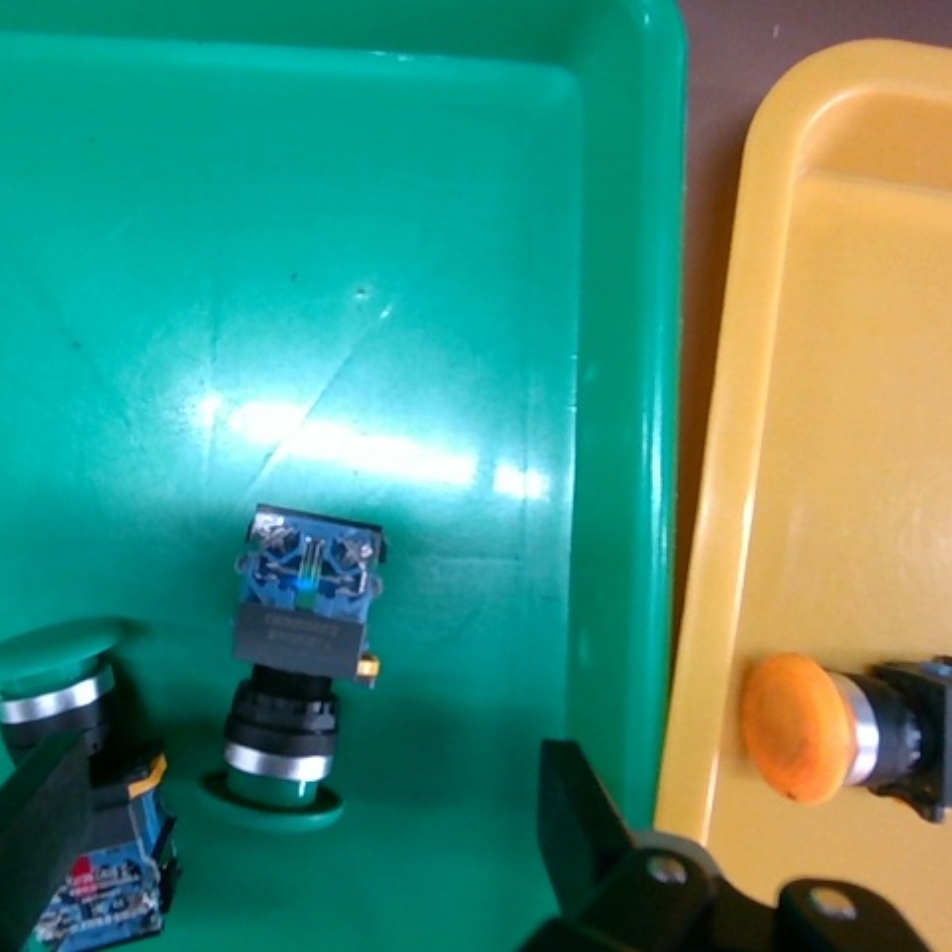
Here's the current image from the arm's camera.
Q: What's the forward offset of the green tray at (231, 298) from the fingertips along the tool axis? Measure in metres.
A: 0.071
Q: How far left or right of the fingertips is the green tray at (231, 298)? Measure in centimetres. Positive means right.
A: -2.9
